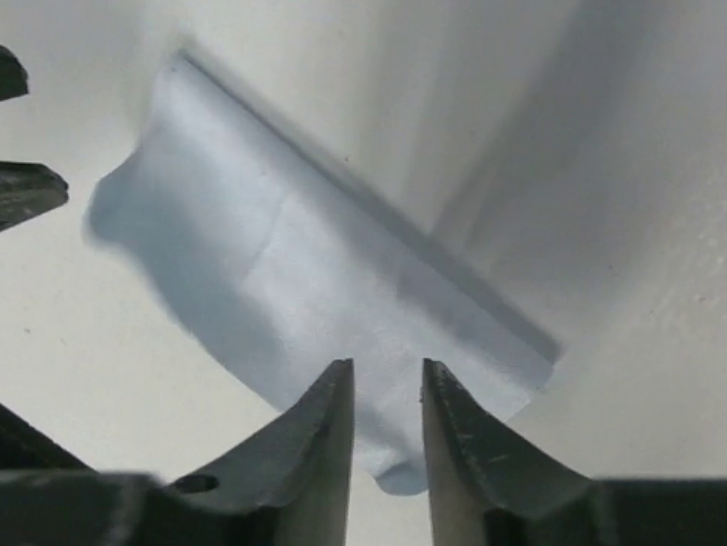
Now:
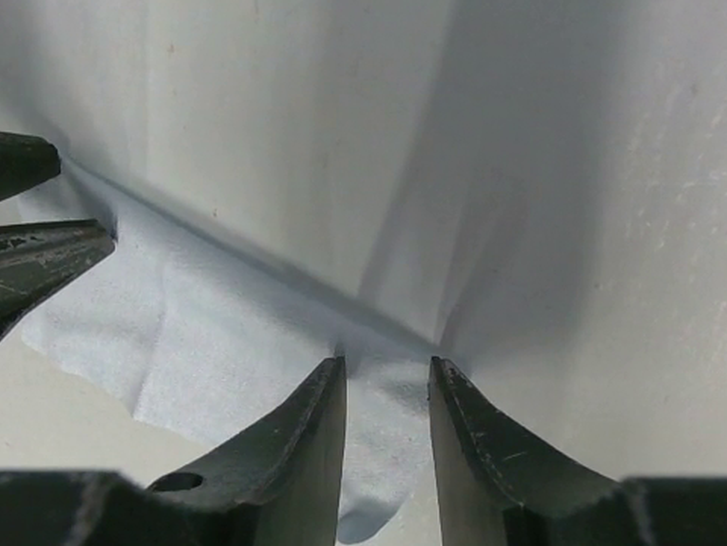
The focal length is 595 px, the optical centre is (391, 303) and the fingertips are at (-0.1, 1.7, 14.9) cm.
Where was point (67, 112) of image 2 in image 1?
[213, 25]
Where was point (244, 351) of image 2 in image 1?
[337, 294]
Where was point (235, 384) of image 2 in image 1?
[319, 324]
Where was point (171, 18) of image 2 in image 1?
out of view
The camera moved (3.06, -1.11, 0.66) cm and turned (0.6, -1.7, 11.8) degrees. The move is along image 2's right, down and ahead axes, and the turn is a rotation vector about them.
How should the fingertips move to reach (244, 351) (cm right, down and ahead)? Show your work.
In image 1: (337, 294)
Lens distortion: small
With the camera's turn undone = (337, 294) rotated by (-0.6, 1.7, -11.8) degrees = (355, 310)
Shift in x = 355 - 244 = 111 px
Pixels from centre = 355 - 391 = -36 px
Depth = (focal length * move right - pixels from centre * move ahead) / shift = (595 * 3.06 - (-36) * 0.66) / 111 = (1820.7 - (-23.76)) / 111 = 1844.46 / 111 = 16.6 cm
Right of the camera = (x - centre x) * depth / focal length = (244 - 391) * 16.6 / 595 = -4.1 cm
Down from the camera = (y - centre y) * depth / focal length = (351 - 303) * 16.6 / 595 = 1.3 cm
From the fingertips = (right, down, depth) - fingertips = (-4.1, 1.3, 16.6) - (-0.1, 1.7, 14.9) = (-4.0, -0.4, 1.7) cm
Would closing now pinch that exact spot? maybe
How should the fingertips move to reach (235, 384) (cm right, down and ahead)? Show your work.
In image 1: (319, 324)
Lens distortion: small
With the camera's turn undone = (319, 324) rotated by (-0.6, 1.7, -11.8) degrees = (343, 343)
Shift in x = 343 - 235 = 108 px
Pixels from centre = 343 - 391 = -48 px
Depth = (focal length * move right - pixels from centre * move ahead) / shift = (595 * 3.06 - (-48) * 0.66) / 108 = (1820.7 - (-31.68)) / 108 = 1852.38 / 108 = 17.2 cm
Right of the camera = (x - centre x) * depth / focal length = (235 - 391) * 17.2 / 595 = -4.5 cm
Down from the camera = (y - centre y) * depth / focal length = (384 - 303) * 17.2 / 595 = 2.3 cm
From the fingertips = (right, down, depth) - fingertips = (-4.5, 2.3, 17.2) - (-0.1, 1.7, 14.9) = (-4.4, 0.6, 2.3) cm
Would closing now pinch that exact spot? no
